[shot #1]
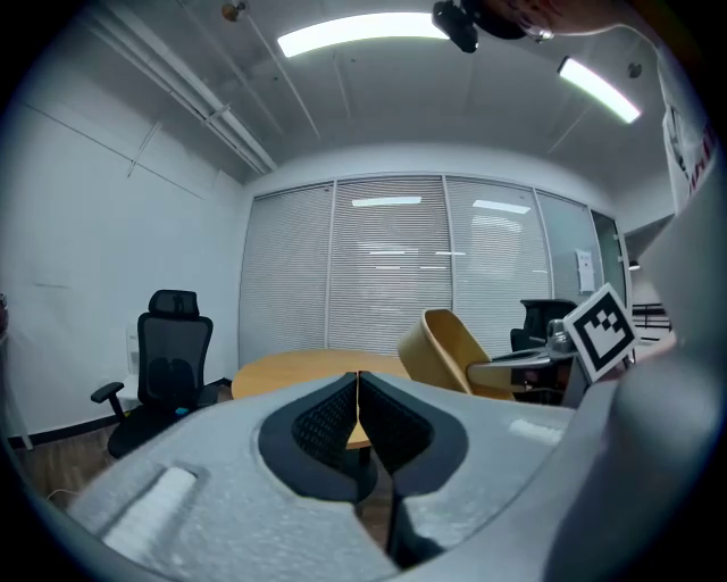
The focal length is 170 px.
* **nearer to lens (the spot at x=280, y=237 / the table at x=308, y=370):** The table at x=308, y=370.
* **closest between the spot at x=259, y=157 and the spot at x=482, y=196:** The spot at x=482, y=196.
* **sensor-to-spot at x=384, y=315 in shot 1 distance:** 1.44 m.
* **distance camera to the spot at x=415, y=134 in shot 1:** 1.51 m.
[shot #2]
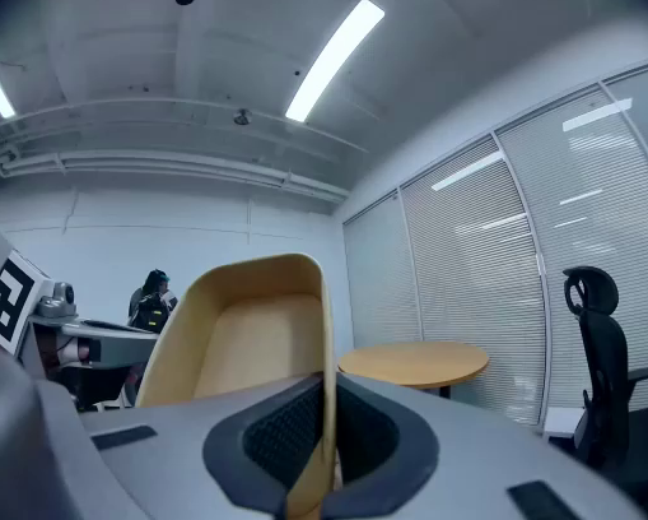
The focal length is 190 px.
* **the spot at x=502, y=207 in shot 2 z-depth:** 1.13 m.
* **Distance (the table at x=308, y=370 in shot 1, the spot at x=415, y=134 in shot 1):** 2.47 m.
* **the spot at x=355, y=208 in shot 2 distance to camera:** 2.72 m.
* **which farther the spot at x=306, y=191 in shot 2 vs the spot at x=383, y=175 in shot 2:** The spot at x=306, y=191 in shot 2.
